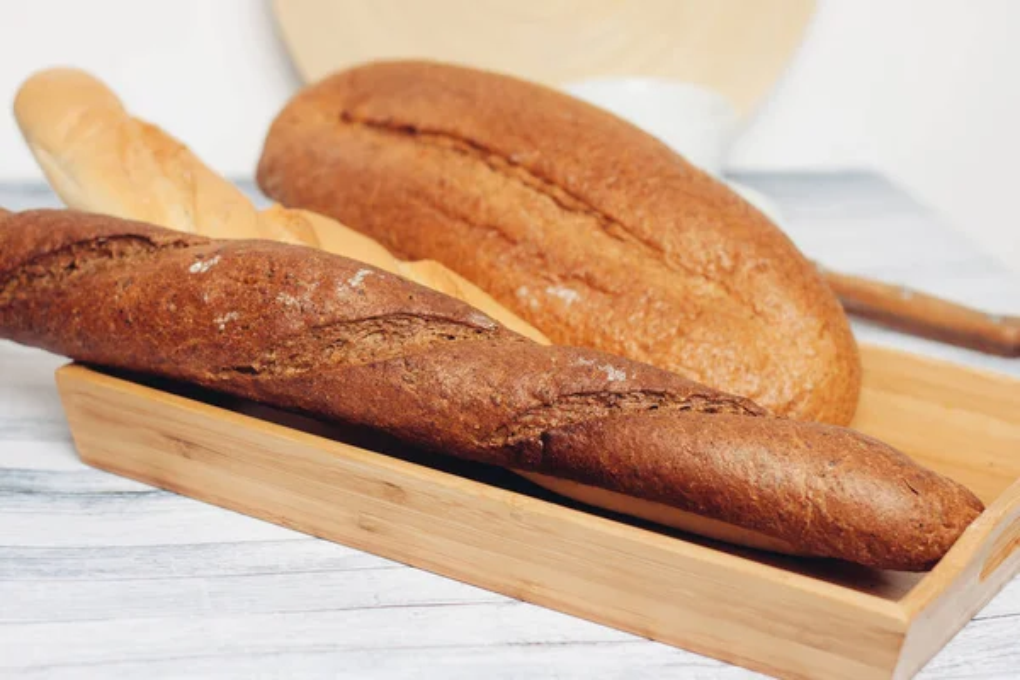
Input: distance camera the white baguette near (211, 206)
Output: The white baguette near (211, 206) sits about 78.8 centimetres away.
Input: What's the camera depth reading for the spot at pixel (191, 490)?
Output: Depth: 72.2 centimetres.
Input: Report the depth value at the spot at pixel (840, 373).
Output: It's roughly 74.4 centimetres from the lens.
